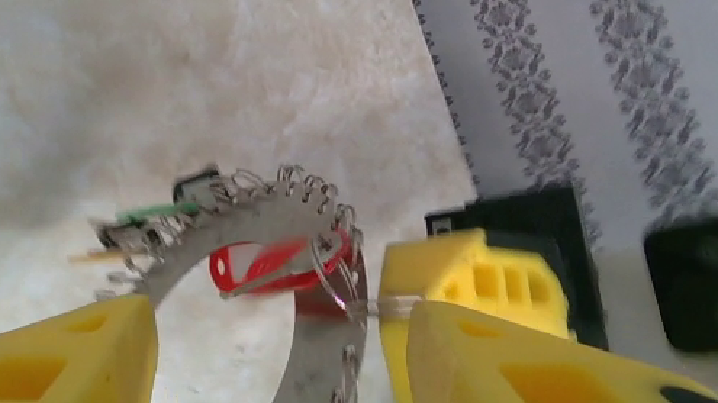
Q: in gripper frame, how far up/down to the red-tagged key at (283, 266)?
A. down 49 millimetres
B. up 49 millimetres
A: A.
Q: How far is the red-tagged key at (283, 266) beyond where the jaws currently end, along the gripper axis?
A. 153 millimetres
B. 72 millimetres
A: B.
